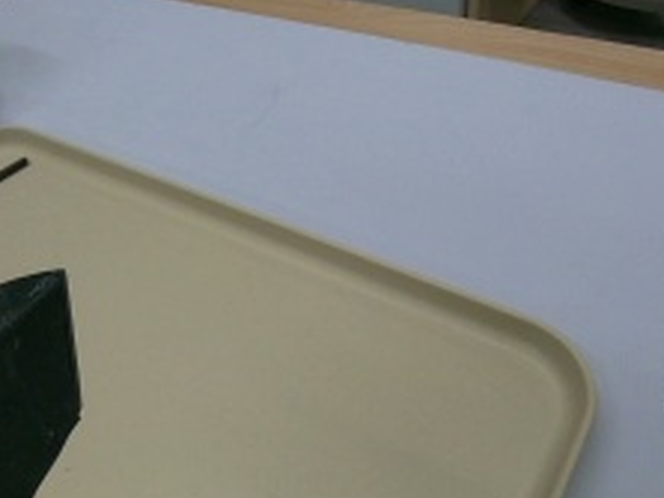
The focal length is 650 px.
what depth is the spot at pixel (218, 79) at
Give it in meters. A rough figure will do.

~0.44 m

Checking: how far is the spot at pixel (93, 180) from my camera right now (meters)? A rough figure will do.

~0.36 m

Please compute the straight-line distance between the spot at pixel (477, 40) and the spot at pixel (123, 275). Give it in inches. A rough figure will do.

~13 in

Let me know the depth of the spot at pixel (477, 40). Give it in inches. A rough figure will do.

~19 in

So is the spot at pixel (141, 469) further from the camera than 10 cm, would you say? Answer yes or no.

yes

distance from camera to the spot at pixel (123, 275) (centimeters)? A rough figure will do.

~30 cm

